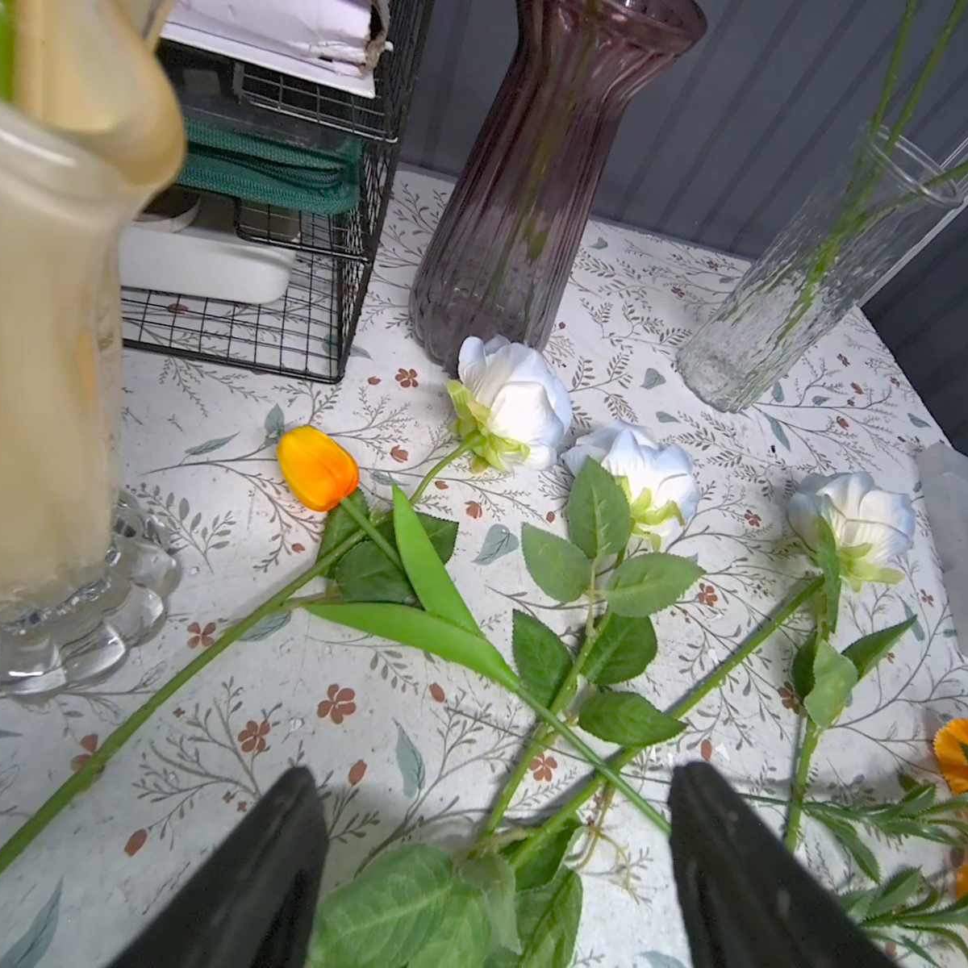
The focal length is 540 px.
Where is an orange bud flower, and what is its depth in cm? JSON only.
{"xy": [317, 465], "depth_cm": 27.8}
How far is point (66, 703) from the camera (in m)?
0.217
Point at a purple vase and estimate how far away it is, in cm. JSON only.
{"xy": [494, 270], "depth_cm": 33.1}
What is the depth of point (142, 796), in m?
0.210
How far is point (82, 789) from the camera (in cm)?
20.5
